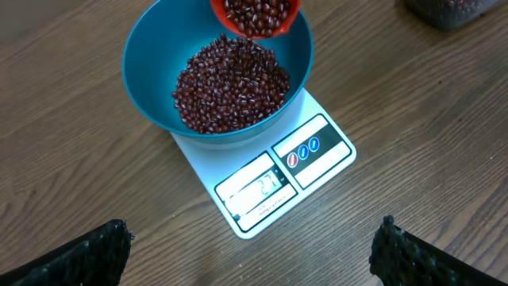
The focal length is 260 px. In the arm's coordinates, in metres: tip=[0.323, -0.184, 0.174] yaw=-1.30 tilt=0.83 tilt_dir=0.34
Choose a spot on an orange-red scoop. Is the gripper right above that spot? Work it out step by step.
Orange-red scoop: pixel (254, 16)
Spot straight below the gripper: (267, 241)
Error right in the picture ≈ -0.004 m
Error up in the picture ≈ 0.147 m
Picture right, in the arm's axes = (cos(yaw), sin(yaw)) = (cos(-1.30), sin(-1.30)) = (0.267, -0.964)
Picture up, in the arm's axes = (-sin(yaw), cos(yaw)) = (0.964, 0.267)
Move = error right × picture right + error up × picture up = -0.004 × (0.267, -0.964) + 0.147 × (0.964, 0.267) = (0.141, 0.043) m
Target = tip + move = (0.323, -0.184) + (0.141, 0.043) = (0.464, -0.141) m
Distance to move = √(0.141² + 0.043²) = 0.147 m
Lined up (within 0.02 m)? 0.147 ≥ 0.02, so no
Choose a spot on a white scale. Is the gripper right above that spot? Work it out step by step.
White scale: pixel (277, 179)
Spot straight below the gripper: (267, 241)
Error right in the picture ≈ 0.011 m
Error up in the picture ≈ 0.060 m
Picture right, in the arm's axes = (cos(yaw), sin(yaw)) = (cos(-1.30), sin(-1.30)) = (0.267, -0.964)
Picture up, in the arm's axes = (-sin(yaw), cos(yaw)) = (0.964, 0.267)
Move = error right × picture right + error up × picture up = 0.011 × (0.267, -0.964) + 0.060 × (0.964, 0.267) = (0.061, 0.005) m
Target = tip + move = (0.323, -0.184) + (0.061, 0.005) = (0.384, -0.179) m
Distance to move = √(0.061² + 0.005²) = 0.061 m
Lined up (within 0.02 m)? 0.061 ≥ 0.02, so no
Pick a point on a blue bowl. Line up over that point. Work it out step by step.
Blue bowl: pixel (151, 71)
Spot straight below the gripper: (267, 241)
Error right in the picture ≈ -0.112 m
Error up in the picture ≈ 0.157 m
Picture right, in the arm's axes = (cos(yaw), sin(yaw)) = (cos(-1.30), sin(-1.30)) = (0.267, -0.964)
Picture up, in the arm's axes = (-sin(yaw), cos(yaw)) = (0.964, 0.267)
Move = error right × picture right + error up × picture up = -0.112 × (0.267, -0.964) + 0.157 × (0.964, 0.267) = (0.121, 0.150) m
Target = tip + move = (0.323, -0.184) + (0.121, 0.150) = (0.444, -0.034) m
Distance to move = √(0.121² + 0.150²) = 0.193 m
Lined up before moving (within 0.02 m)? 0.193 ≥ 0.02, so no
